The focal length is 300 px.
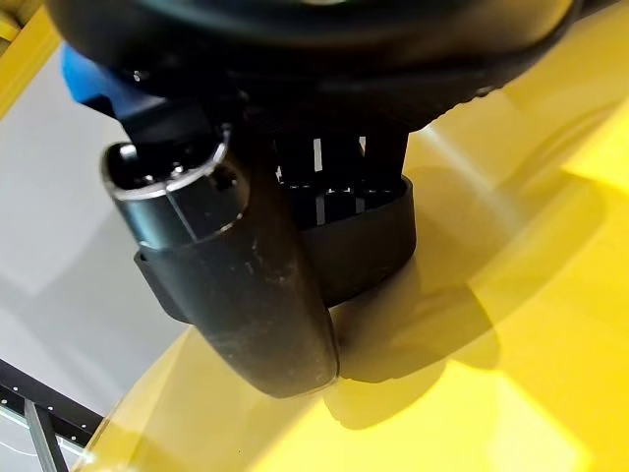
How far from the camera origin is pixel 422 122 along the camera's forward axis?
0.228 ft

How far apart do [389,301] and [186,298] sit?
6.7 cm

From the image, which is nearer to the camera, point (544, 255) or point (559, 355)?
point (559, 355)

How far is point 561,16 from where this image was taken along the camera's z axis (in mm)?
46

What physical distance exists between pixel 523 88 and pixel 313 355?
139mm

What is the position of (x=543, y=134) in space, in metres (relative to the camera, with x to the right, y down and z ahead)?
(0.079, -0.038, 0.102)

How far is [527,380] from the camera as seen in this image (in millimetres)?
72

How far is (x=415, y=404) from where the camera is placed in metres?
0.078

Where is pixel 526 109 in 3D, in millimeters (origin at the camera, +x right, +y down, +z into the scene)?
(84, -54, 117)

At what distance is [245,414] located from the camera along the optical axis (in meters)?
0.108

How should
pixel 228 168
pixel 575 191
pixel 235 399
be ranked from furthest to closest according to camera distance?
pixel 235 399
pixel 575 191
pixel 228 168

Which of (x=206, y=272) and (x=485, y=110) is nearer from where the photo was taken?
(x=206, y=272)

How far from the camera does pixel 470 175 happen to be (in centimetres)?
11.5

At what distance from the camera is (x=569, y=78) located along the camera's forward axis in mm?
110

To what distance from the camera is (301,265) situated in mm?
75

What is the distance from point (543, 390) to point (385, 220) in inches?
2.26

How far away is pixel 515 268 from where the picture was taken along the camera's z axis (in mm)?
97

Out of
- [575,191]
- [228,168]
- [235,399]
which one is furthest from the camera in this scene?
[235,399]

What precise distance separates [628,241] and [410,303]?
0.181ft

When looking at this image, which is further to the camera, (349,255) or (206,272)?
(349,255)

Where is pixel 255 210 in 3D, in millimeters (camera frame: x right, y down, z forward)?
(-13, -8, 63)

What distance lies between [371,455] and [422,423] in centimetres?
1.5
